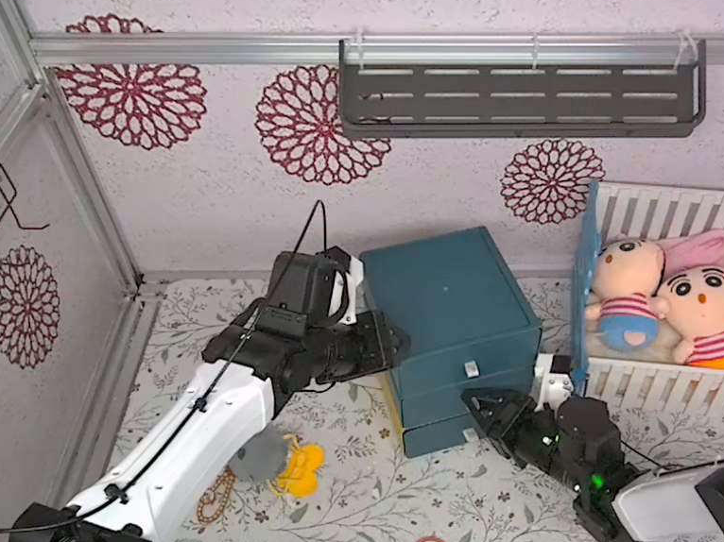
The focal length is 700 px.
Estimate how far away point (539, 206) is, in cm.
119.1
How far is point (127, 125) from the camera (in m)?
1.05
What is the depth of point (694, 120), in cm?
94.4
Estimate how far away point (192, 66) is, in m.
0.99
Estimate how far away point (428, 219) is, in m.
1.21
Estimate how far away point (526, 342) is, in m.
0.88
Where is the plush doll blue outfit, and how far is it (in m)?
(629, 274), 1.051 m
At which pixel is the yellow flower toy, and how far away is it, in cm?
(301, 478), 98.9 cm
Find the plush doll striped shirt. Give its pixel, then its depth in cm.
(699, 307), 100.1 cm
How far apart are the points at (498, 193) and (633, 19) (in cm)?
33.3
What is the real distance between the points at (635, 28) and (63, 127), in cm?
82.3
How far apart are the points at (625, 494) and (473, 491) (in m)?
0.30
